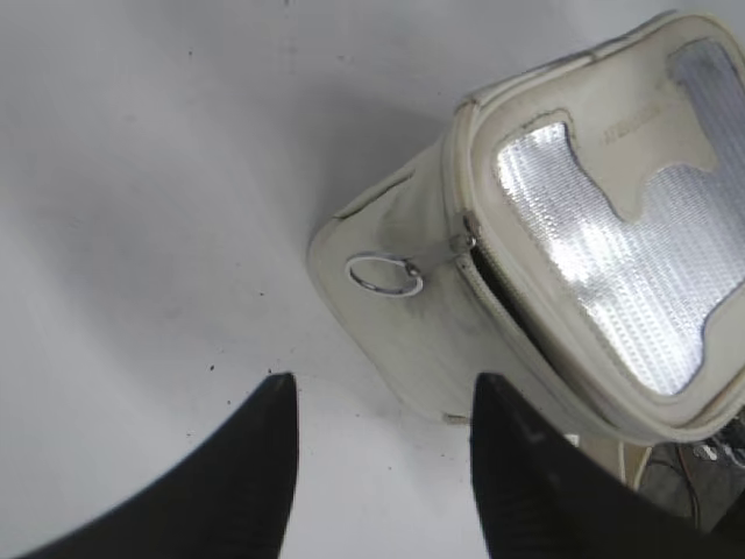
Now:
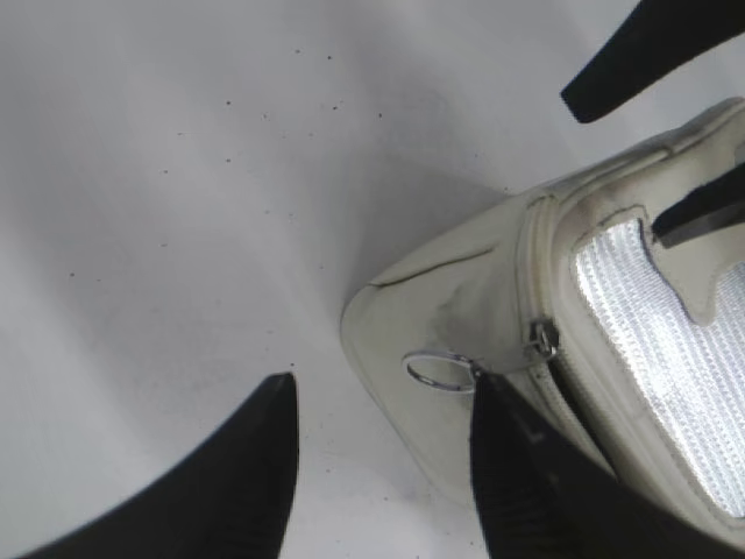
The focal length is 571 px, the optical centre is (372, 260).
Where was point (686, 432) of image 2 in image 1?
[611, 318]
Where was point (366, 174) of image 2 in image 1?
[328, 113]
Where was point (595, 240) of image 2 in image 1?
[519, 142]
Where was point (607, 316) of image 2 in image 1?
[530, 212]
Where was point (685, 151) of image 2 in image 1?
[610, 57]
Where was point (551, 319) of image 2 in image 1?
[472, 211]
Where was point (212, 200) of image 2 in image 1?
[175, 141]
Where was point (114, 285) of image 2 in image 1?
[84, 223]
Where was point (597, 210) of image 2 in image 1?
[520, 113]
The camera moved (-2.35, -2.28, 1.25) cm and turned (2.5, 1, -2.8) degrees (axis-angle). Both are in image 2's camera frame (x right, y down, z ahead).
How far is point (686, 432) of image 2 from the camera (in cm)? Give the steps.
In image 1: (611, 318)
Lens distortion: small
Without the rotation = (611, 318) rotated by (-2.5, -1, 2.8) degrees = (597, 354)
Shift in x = 597 − 686 = -89 px
Pixels from centre = 597 − 372 = 225 px
Depth = (focal length × move right − pixels from centre × move ahead) / shift = (571 × (-2.35) − 225 × 1.25) / (-89) = (-1341.85 − 281.25) / (-89) = -1623.1 / (-89) = 18.2 cm
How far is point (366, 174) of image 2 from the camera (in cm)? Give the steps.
In image 1: (328, 113)
Lens distortion: small
Without the rotation = (328, 113) rotated by (-2.5, -1, 2.8) degrees = (325, 137)
Shift in x = 325 − 366 = -41 px
Pixels from centre = 325 − 372 = -47 px
Depth = (focal length × move right − pixels from centre × move ahead) / shift = (571 × (-2.35) − (-47) × 1.25) / (-41) = (-1341.85 − (-58.75)) / (-41) = -1283.1 / (-41) = 31.3 cm
